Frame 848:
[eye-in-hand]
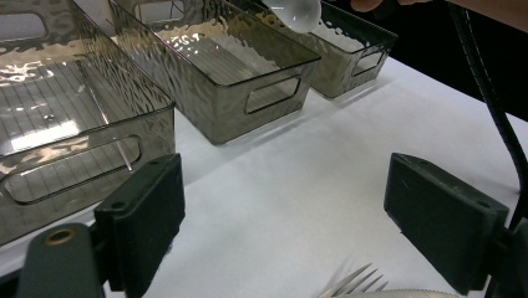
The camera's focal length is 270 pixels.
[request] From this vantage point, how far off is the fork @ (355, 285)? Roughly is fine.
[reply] about 21 cm
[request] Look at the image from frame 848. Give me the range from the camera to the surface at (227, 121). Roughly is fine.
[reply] about 28 cm
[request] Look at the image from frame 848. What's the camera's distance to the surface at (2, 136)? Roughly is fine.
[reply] about 25 cm
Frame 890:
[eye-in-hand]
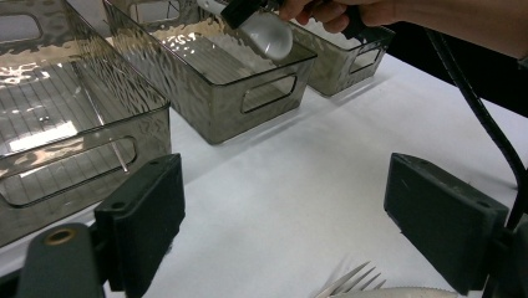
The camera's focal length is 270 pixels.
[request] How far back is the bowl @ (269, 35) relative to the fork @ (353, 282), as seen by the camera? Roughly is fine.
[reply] about 8 cm
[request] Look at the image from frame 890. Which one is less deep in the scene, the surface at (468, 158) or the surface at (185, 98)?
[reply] the surface at (185, 98)
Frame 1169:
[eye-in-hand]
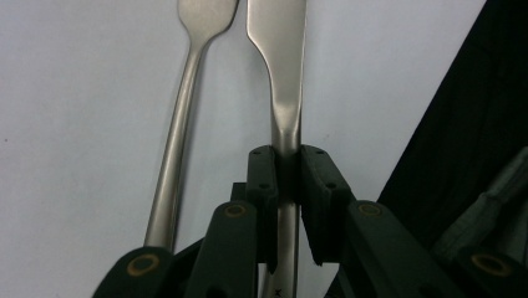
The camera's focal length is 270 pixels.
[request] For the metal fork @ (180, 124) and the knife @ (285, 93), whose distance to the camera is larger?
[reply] the metal fork
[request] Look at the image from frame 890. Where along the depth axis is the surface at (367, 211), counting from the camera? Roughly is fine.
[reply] about 27 cm
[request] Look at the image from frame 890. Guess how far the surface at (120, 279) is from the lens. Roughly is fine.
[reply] about 7 cm
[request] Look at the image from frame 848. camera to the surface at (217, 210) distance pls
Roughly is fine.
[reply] about 24 cm
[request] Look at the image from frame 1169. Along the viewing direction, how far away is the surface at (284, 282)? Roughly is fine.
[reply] about 9 cm
